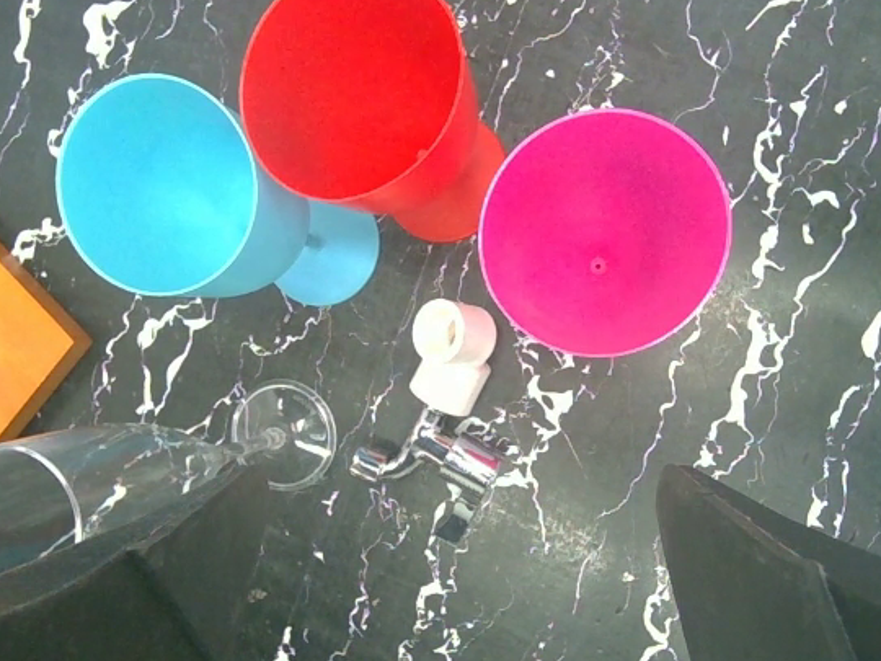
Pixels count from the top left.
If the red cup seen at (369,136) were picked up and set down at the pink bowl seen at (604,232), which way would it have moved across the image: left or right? right
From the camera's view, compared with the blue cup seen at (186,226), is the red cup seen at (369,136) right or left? right
